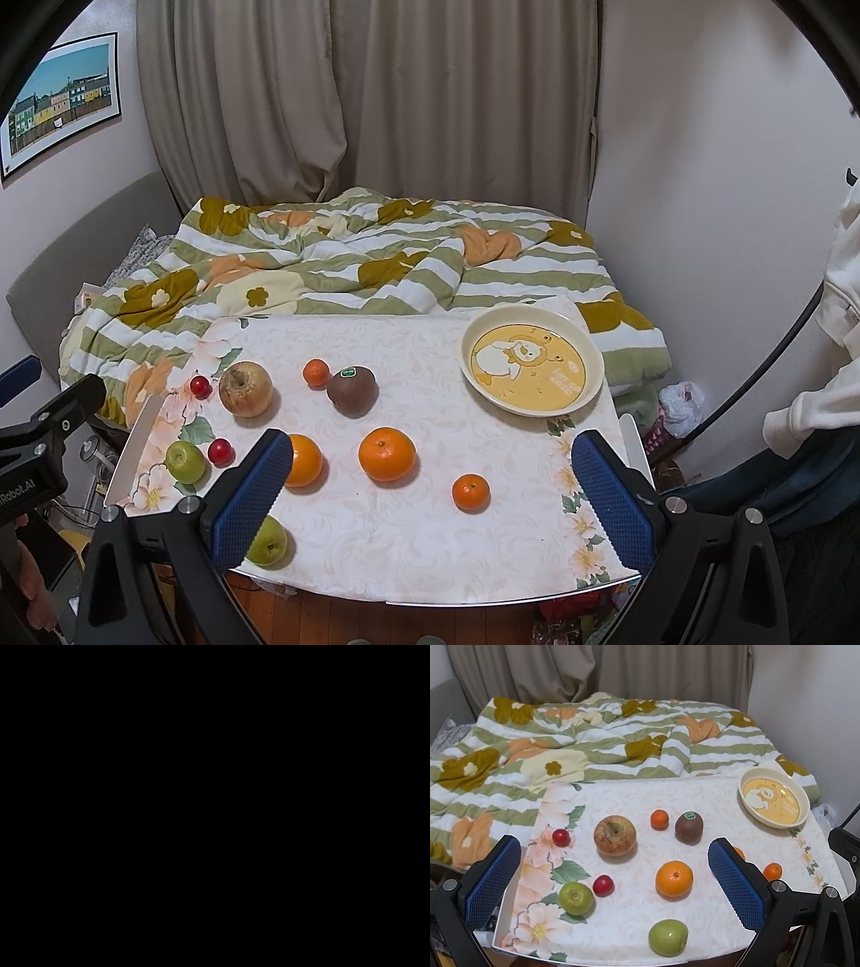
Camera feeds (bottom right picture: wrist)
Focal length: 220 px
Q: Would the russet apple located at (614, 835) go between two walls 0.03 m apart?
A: No.
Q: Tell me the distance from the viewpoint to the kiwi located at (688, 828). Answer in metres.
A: 0.372 m.
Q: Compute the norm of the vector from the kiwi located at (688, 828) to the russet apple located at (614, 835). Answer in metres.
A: 0.133 m.
